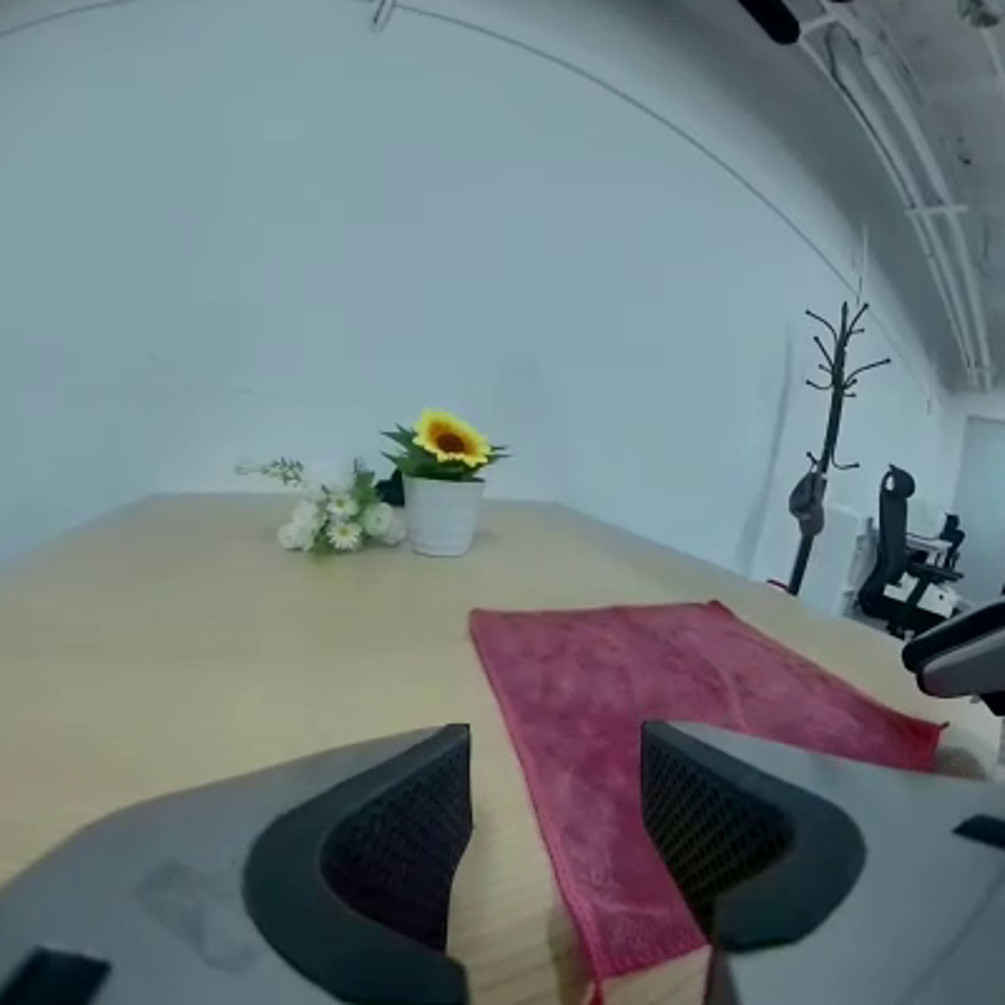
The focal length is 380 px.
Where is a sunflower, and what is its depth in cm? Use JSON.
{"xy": [445, 438], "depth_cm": 44.3}
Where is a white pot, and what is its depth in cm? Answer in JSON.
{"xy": [445, 508], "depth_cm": 44.2}
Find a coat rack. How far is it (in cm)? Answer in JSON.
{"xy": [807, 496], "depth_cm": 134.3}
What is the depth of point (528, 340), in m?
0.909
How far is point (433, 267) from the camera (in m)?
0.752
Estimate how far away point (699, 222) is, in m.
1.040
